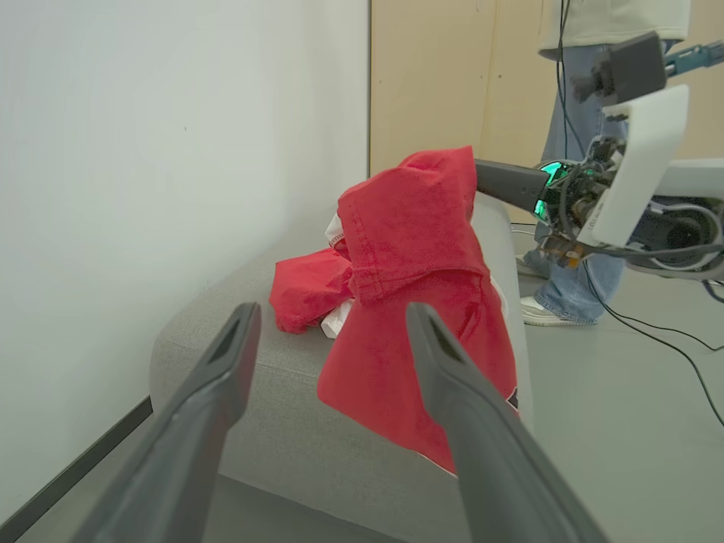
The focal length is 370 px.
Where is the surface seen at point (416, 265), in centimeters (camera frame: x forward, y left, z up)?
(25.3, -3.7, 0.4)

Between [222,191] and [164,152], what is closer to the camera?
[164,152]

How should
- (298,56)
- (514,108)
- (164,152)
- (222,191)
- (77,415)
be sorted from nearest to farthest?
1. (77,415)
2. (164,152)
3. (222,191)
4. (298,56)
5. (514,108)

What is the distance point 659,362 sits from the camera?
3.448 ft

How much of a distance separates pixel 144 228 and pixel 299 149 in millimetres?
797

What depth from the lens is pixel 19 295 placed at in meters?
0.58

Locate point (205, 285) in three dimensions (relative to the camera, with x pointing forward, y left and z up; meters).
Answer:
(1.021, 0.447, -0.039)

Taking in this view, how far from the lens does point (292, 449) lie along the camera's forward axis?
49.6 cm

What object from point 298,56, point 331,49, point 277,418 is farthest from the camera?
point 331,49

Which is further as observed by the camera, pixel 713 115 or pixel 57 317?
pixel 713 115

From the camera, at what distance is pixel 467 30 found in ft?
6.39

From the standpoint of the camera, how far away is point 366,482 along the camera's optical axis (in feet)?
1.54

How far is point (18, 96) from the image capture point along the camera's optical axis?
54.0 centimetres

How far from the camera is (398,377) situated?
298mm

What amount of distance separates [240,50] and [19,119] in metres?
0.66

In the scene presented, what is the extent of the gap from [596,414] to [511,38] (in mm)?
1868

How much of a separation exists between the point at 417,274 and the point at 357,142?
1994 millimetres

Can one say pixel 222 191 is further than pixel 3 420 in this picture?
Yes

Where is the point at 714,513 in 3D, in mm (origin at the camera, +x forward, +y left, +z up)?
(645, -652, -446)

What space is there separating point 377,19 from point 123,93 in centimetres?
174.5

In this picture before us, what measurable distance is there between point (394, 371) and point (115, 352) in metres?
0.75

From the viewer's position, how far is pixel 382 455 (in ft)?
1.48

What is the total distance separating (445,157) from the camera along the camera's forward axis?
25.4cm
